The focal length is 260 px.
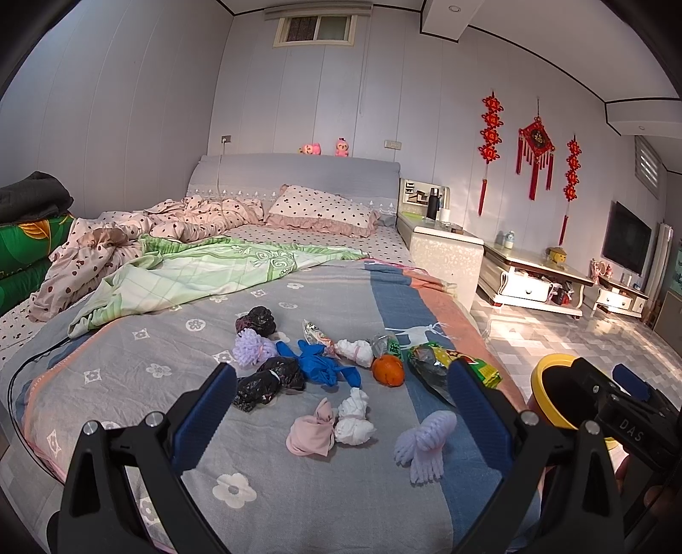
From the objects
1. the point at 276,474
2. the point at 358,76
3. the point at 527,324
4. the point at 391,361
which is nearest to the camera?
the point at 276,474

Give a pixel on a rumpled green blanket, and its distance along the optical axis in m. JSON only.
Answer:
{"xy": [192, 276], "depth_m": 0.711}

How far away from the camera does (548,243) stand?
2336 millimetres

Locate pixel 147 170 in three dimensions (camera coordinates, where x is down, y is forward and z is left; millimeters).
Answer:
(-979, 1533, 1570)

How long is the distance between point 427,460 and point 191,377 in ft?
1.173

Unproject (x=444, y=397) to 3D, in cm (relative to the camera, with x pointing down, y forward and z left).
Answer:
(15.9, 34.4, -15.4)

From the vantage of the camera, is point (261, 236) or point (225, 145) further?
point (225, 145)

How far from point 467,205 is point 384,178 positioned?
37.08 inches

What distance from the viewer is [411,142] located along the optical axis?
7.090ft

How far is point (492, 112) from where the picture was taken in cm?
188.6

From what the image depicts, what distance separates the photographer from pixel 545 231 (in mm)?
2288

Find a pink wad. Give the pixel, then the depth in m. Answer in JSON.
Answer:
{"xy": [310, 432], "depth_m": 0.252}

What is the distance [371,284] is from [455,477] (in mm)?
613

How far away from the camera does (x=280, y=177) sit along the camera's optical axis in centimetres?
208.9

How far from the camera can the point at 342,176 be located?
209.4 cm

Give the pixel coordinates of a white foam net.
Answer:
(425, 438)

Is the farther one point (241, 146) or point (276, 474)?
point (241, 146)

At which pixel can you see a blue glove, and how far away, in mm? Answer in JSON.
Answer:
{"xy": [318, 362], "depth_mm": 405}

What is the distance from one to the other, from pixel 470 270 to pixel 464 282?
0.079 m

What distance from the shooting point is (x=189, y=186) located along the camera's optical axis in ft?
6.984

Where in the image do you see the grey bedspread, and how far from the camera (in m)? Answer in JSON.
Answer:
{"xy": [128, 383], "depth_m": 0.285}

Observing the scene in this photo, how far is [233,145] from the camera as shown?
2.288m
